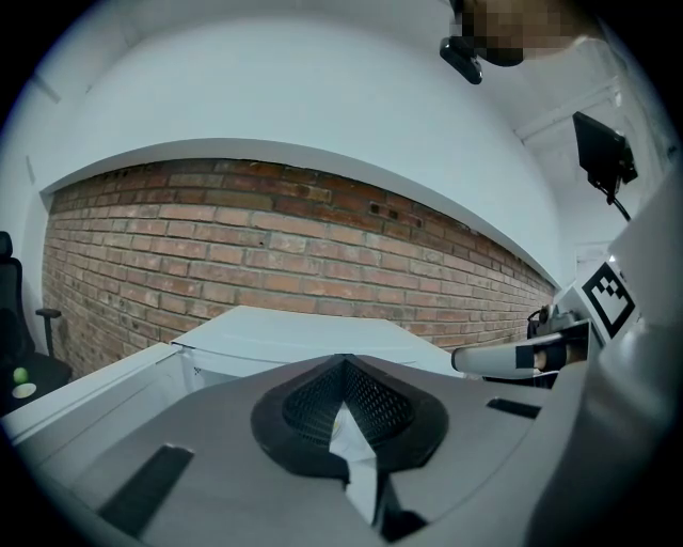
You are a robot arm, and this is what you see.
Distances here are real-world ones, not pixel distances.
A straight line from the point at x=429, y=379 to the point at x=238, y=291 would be fifty centimetres long.
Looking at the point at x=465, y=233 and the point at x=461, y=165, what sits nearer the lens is the point at x=461, y=165.
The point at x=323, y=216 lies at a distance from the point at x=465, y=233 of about sixty-seven centimetres.
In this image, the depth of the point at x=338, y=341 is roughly twenty-eight centimetres.
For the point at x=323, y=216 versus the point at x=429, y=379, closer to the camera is the point at x=429, y=379.
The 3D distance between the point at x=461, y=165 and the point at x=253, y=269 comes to eighty-three centimetres.
